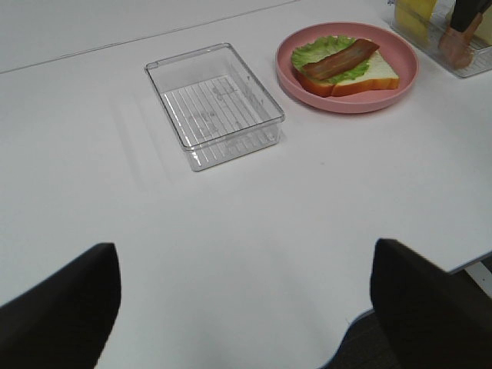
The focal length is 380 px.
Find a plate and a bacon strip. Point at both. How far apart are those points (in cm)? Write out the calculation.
Plate: at (395, 50), depth ≈ 60.0 cm
Bacon strip: at (344, 61), depth ≈ 56.5 cm
Offset in the image plane ≈ 9.3 cm
Depth offset = 60.0 − 56.5 = 3.5 cm
Total distance = √(offset in the image plane² + depth offset²) = √(9.3² + 3.5²) = 9.9 cm
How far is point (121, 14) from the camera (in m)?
0.749
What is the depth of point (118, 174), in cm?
47.8
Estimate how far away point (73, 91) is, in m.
0.594
